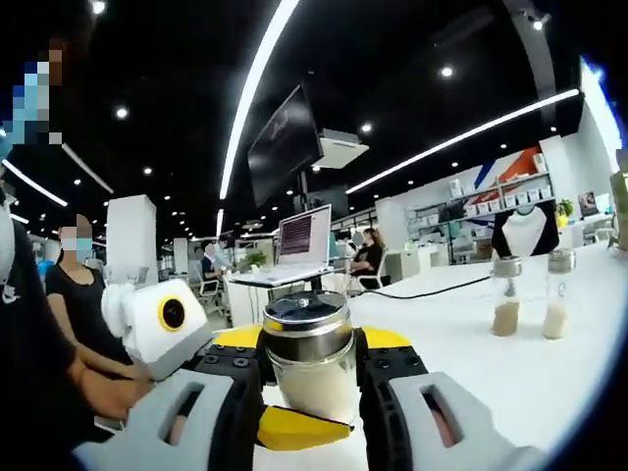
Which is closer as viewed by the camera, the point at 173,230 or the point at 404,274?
the point at 404,274

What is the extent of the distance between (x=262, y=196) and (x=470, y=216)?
4.961m

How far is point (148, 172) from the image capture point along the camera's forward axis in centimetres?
317.9

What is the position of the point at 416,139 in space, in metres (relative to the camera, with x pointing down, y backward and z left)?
(-1.936, -3.493, -2.112)

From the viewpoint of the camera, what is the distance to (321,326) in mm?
85

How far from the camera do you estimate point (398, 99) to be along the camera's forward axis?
2.438 metres

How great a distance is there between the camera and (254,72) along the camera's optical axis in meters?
1.367

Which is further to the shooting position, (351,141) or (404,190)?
(404,190)

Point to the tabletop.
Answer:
(510, 383)

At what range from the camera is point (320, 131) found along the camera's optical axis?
111.95 inches

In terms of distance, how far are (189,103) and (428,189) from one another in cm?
560.3

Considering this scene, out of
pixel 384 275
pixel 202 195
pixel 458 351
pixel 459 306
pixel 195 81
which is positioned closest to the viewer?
pixel 458 351

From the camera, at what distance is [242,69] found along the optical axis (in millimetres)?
1698

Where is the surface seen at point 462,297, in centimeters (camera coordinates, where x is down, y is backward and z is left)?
(16.6, -42.5, -39.9)

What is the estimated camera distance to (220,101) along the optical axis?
2.134m

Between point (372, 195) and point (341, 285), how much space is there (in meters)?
3.936

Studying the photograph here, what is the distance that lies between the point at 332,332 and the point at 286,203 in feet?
17.667

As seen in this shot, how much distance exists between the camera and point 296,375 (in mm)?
84
